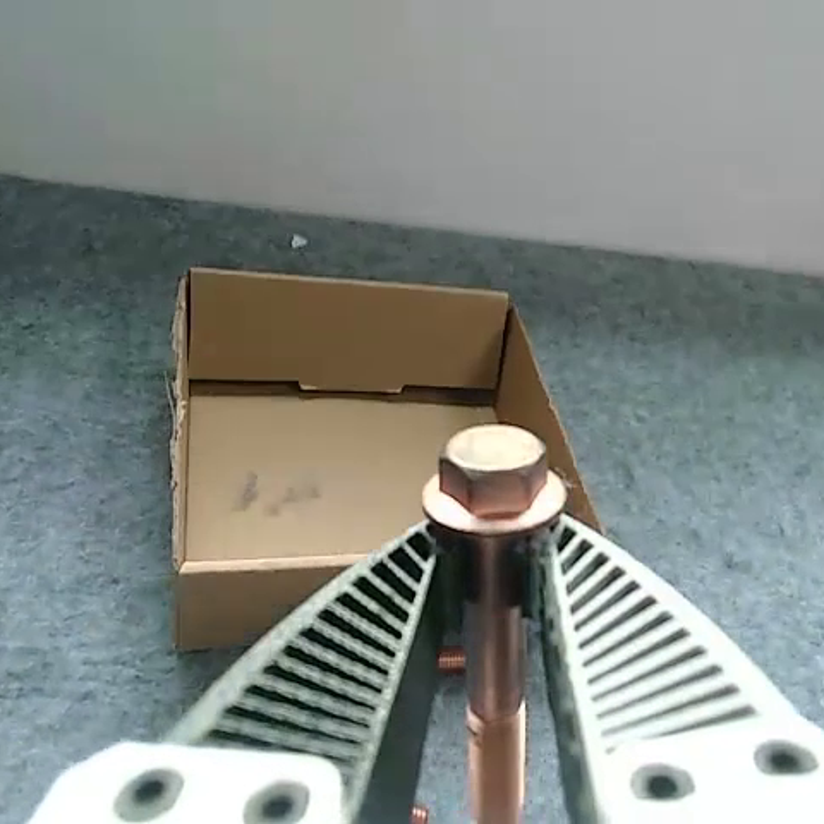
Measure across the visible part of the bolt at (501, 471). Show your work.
True size ≈ 1.6 cm
Endpoints: (440, 471), (548, 471)
Apparent size = 548 - 440 = 108 px
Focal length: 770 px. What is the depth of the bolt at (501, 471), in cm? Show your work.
Depth = focal length * true size / apparent size = 770 * 1.6 / 108 = 11.4 cm
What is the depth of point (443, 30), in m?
0.42
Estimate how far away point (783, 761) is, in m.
0.08
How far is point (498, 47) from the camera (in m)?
0.44
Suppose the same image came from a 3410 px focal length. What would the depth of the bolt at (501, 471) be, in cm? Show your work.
Depth = focal length * true size / apparent size = 3410 * 1.6 / 108 = 50.5 cm
